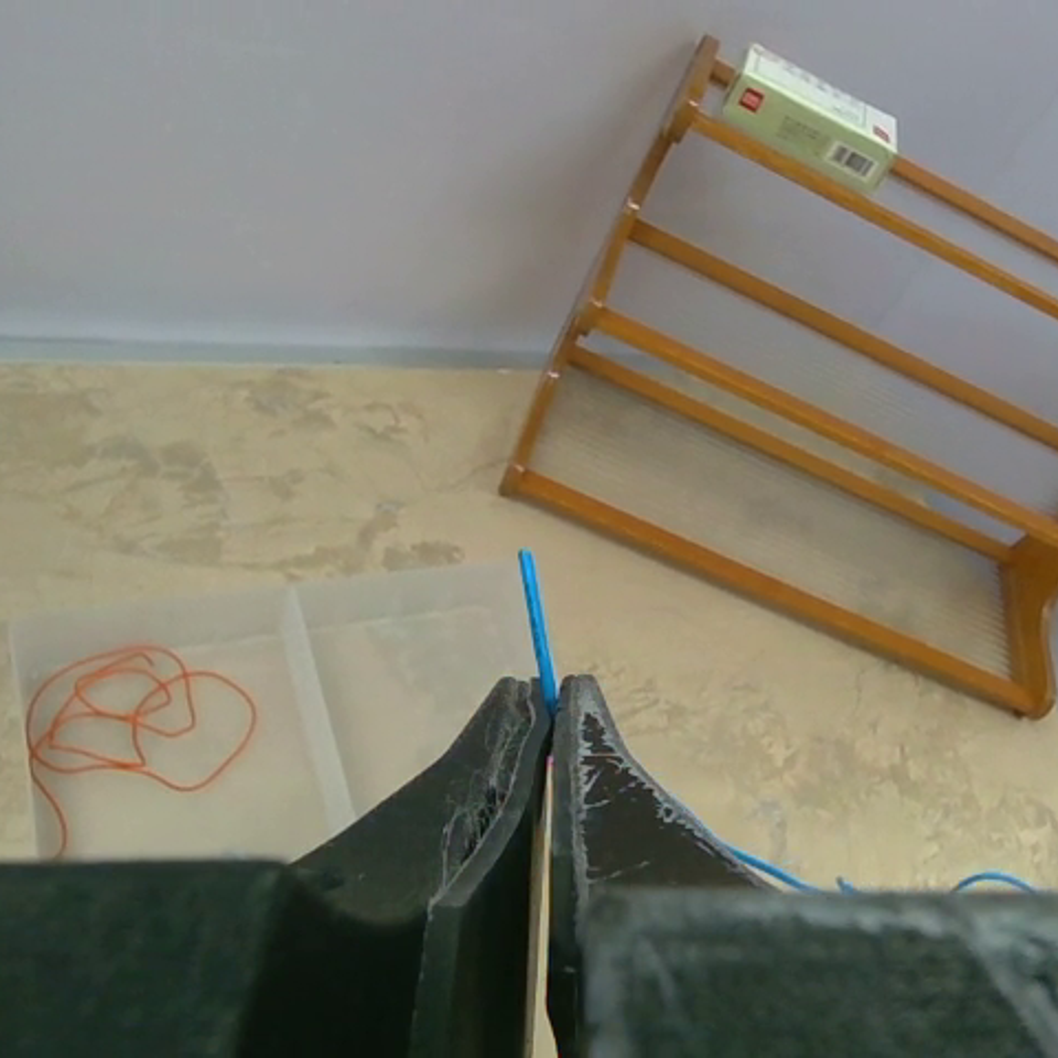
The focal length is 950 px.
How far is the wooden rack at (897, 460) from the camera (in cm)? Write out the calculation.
Actual span ~ 33.8 cm
Opposite edges: (818, 625), (1015, 218)
Span in the image = sqrt((1015 - 818)**2 + (625 - 218)**2) = 452 px
Distance = focal length * actual span / span in the image = 950 * 33.8 / 452 = 71.0 cm
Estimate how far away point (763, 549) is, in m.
0.808
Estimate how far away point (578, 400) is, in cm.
82.8
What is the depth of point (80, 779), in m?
0.494
